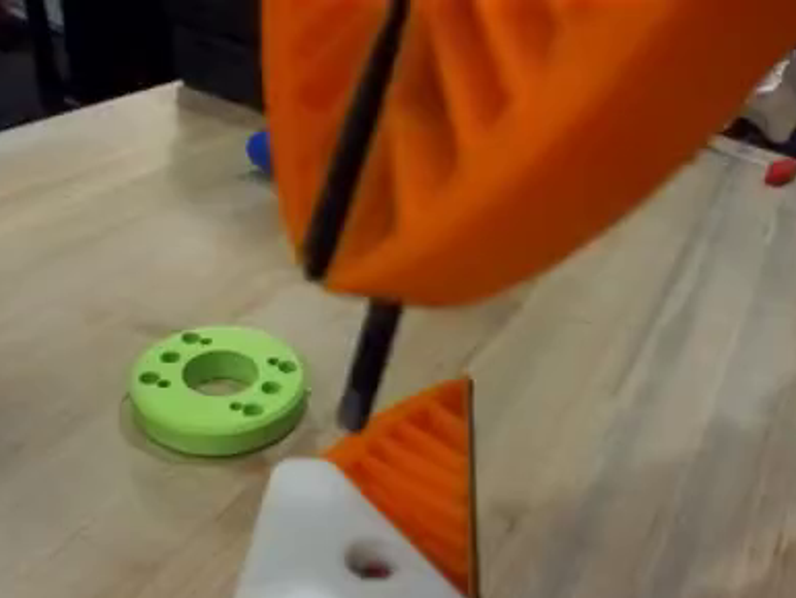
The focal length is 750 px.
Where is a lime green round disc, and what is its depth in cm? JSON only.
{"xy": [217, 388], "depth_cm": 41.1}
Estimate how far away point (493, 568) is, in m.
0.35
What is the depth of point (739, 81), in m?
0.06
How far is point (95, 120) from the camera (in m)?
0.66
